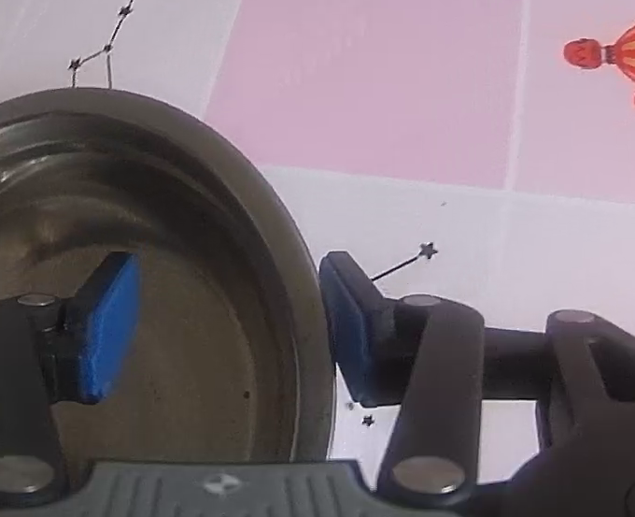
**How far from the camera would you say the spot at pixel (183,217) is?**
I'd say 169mm.

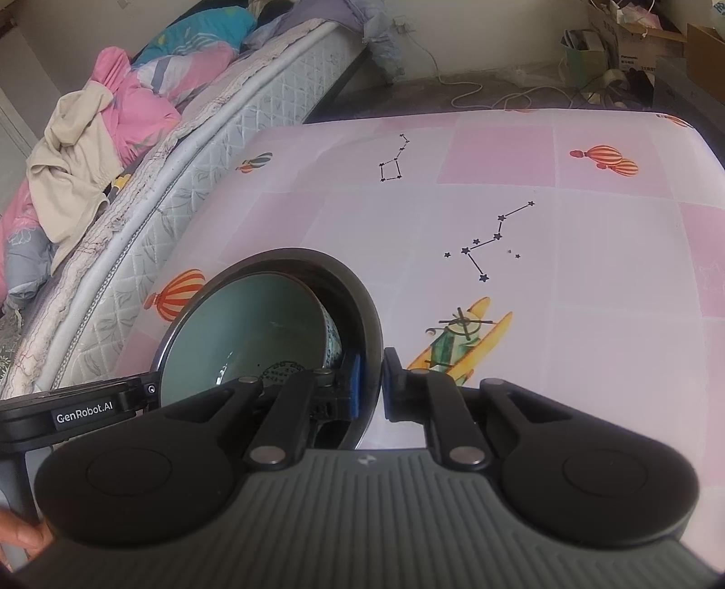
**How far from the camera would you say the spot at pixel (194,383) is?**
I'd say 175mm.

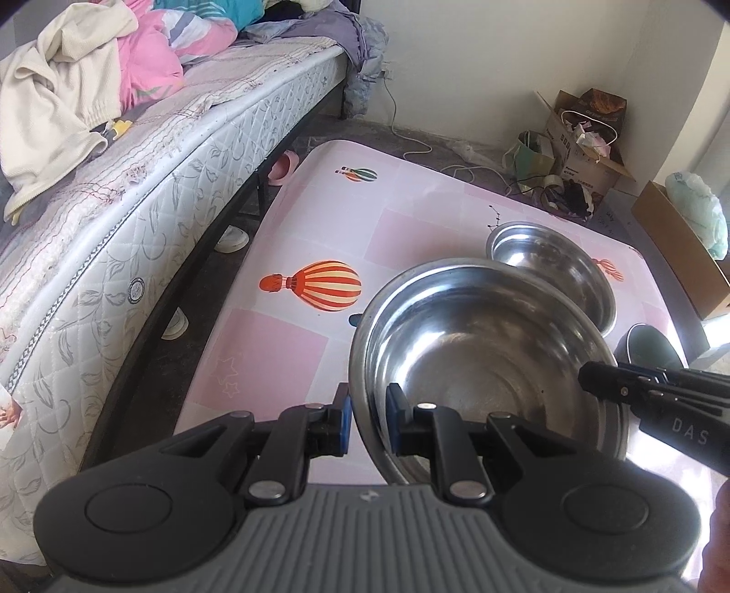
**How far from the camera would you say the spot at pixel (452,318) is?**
I'd say 197mm.

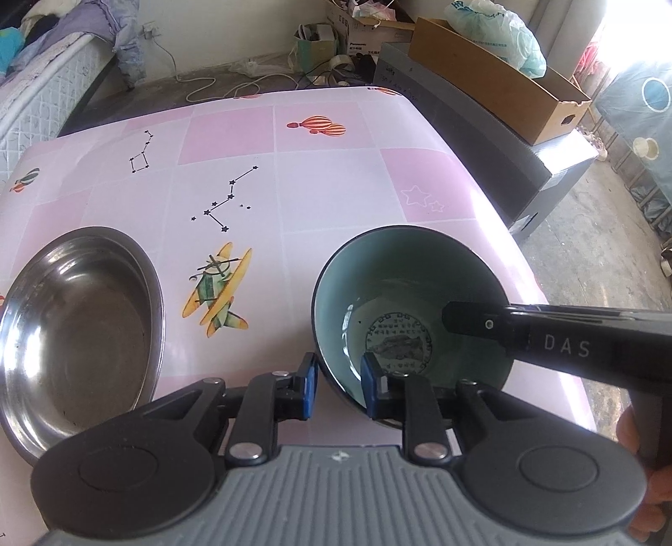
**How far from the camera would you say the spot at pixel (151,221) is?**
I'd say 234mm.

